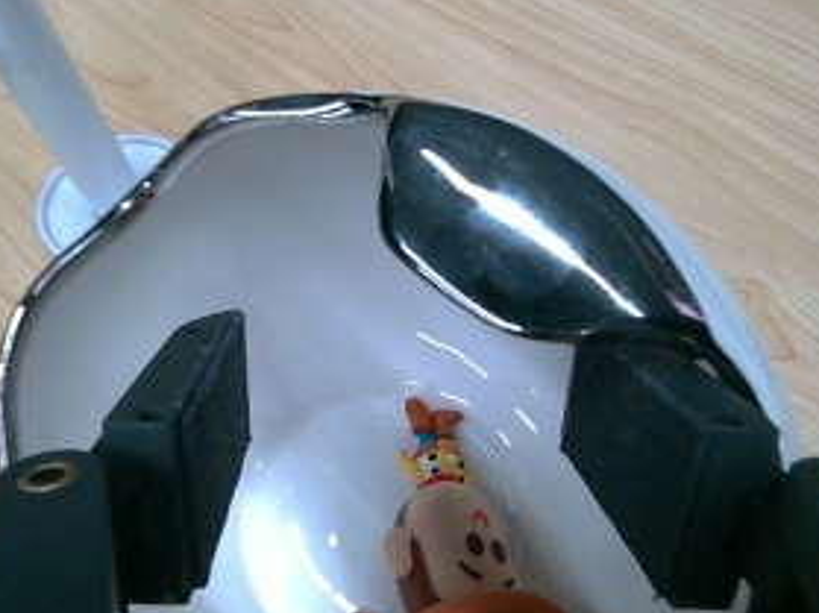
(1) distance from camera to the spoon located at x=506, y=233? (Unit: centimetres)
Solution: roughly 7.9 cm
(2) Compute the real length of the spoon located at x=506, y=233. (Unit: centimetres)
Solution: roughly 4.1 cm
